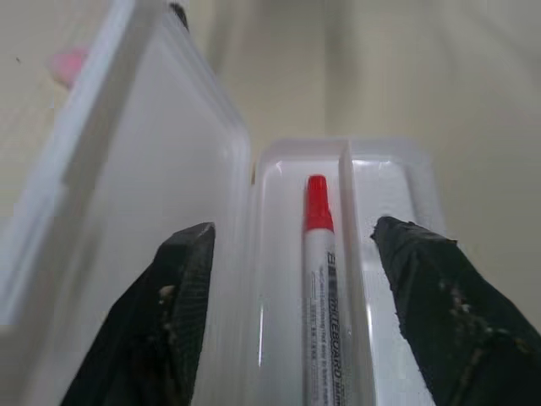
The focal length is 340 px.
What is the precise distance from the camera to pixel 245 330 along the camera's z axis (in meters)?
0.14

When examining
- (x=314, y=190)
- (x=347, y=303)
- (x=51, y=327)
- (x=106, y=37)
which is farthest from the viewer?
(x=314, y=190)

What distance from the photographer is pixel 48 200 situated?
2.57 inches

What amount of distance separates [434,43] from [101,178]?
22.6cm

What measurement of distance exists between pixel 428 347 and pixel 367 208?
3.85 inches

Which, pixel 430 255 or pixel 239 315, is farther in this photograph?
pixel 239 315

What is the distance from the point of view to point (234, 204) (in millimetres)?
155

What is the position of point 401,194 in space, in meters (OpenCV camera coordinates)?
(0.065, -0.005, 0.165)

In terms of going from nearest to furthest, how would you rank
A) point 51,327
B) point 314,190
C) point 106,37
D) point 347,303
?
point 51,327 → point 106,37 → point 347,303 → point 314,190

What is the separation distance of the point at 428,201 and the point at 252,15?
187 millimetres

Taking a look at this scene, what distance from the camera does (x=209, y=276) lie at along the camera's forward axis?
0.312ft

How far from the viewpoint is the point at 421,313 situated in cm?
7.3

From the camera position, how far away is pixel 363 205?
0.16 m

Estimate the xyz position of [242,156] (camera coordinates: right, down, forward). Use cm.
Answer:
(-1.4, -2.5, 16.9)

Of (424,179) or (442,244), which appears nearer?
(442,244)

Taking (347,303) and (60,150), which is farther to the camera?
(347,303)

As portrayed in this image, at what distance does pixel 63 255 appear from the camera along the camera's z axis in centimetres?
6.7

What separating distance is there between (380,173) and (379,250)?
8.0 centimetres

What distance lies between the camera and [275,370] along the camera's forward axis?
0.13 m

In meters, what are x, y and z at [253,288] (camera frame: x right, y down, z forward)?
(-0.008, 0.037, 0.149)

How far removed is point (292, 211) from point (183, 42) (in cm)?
8.9

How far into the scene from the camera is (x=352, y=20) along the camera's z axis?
236 millimetres
